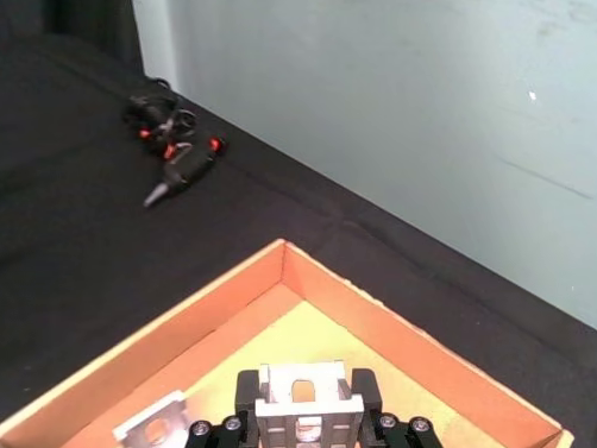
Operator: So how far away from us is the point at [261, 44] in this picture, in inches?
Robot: approximately 32.6 inches
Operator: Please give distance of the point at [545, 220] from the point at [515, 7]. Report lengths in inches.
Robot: approximately 10.3 inches
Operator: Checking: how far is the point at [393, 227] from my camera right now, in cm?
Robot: approximately 41.0 centimetres
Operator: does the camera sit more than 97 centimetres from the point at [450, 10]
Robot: no
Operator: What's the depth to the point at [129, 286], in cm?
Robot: approximately 33.1 centimetres
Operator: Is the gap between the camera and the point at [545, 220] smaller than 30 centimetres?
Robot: no
